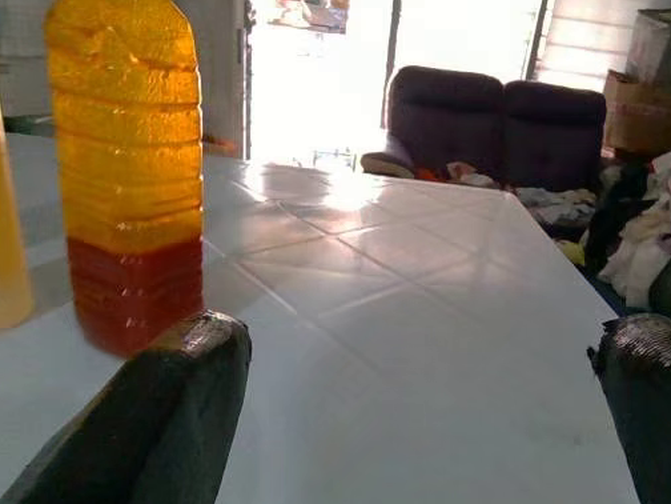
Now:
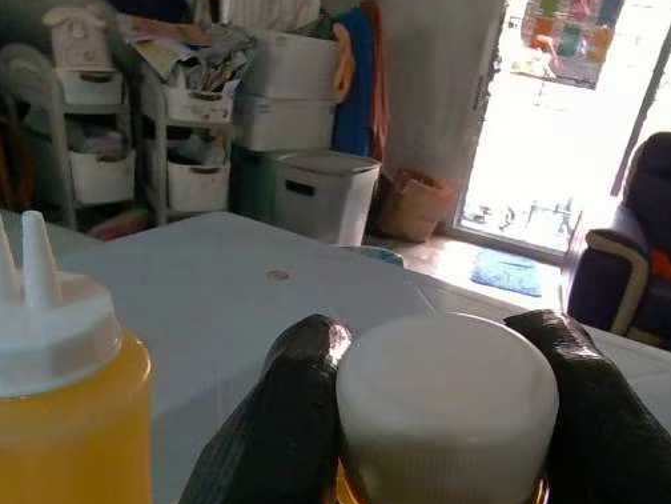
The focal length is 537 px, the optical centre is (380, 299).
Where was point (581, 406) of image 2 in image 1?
on the gripper
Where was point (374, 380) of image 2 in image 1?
out of view
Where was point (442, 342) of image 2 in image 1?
moved
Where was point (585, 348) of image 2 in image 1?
on the gripper
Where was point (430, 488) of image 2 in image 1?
out of view
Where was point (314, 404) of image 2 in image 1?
on the gripper
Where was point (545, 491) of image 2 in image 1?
out of view
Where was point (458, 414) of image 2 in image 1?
out of view
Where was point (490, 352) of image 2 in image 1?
moved
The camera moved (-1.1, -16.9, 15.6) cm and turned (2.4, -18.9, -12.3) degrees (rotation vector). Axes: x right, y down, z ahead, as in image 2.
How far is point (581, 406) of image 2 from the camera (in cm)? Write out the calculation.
In image 1: it moves with the camera, so can't triangulate
Depth by eye ≈ 6.5 cm
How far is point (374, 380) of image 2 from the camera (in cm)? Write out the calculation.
In image 1: out of view, so can't triangulate
Depth by eye ≈ 6.6 cm
